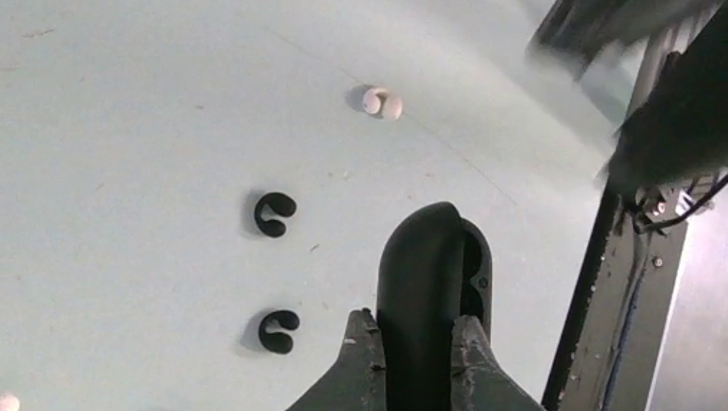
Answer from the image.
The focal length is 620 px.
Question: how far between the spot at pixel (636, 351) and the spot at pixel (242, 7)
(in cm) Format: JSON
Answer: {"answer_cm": 45.9}

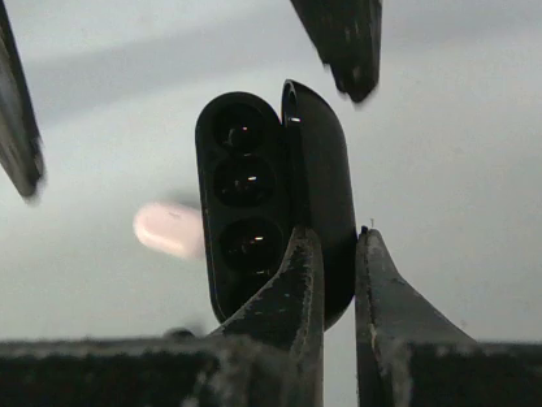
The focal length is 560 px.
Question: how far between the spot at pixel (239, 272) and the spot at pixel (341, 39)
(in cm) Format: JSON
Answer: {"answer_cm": 7.4}

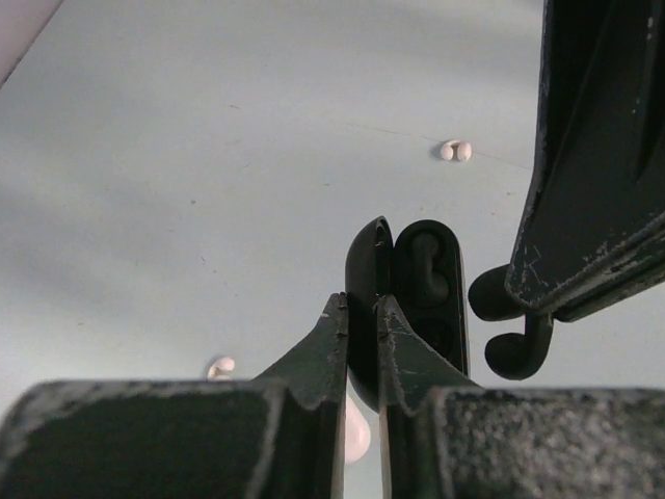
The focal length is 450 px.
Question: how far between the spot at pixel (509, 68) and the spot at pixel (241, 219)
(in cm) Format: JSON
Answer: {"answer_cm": 30.2}

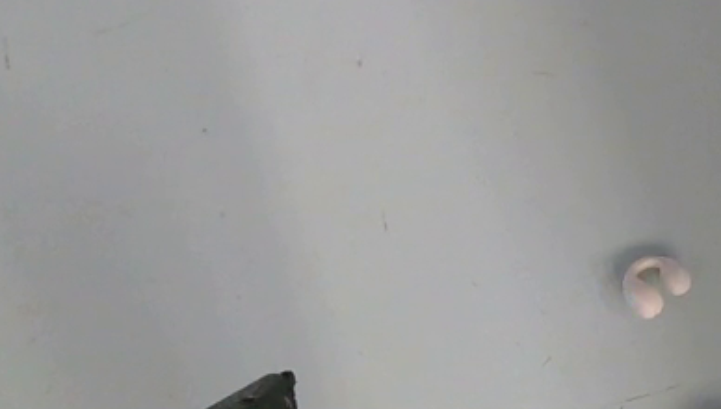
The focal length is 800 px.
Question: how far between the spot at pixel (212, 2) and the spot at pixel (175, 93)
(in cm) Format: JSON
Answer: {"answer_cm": 4.1}

